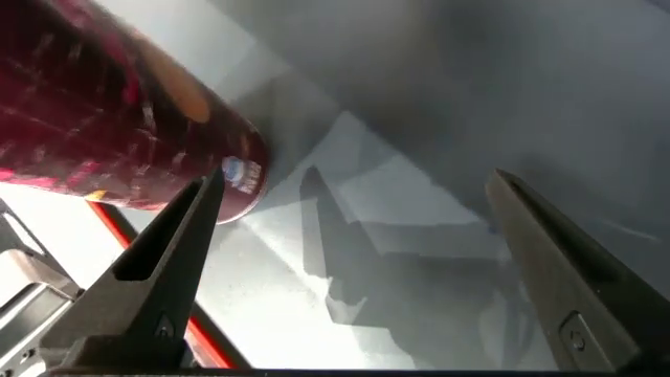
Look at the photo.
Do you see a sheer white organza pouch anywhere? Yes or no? no
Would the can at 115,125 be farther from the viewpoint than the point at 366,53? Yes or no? no
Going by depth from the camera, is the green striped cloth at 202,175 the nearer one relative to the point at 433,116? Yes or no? I don't see any green striped cloth in this image.
